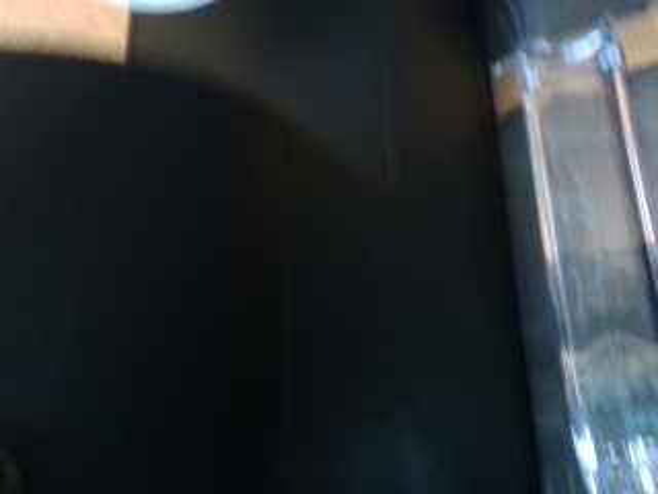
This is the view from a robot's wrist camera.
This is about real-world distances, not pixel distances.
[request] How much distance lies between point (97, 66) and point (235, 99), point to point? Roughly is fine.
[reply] Roughly 27 mm
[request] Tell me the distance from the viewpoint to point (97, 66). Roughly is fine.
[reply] Roughly 100 mm
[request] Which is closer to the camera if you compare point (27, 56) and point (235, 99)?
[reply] Point (27, 56)
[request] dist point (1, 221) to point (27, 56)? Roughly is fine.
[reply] Roughly 27 mm
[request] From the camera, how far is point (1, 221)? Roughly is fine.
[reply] Roughly 86 mm
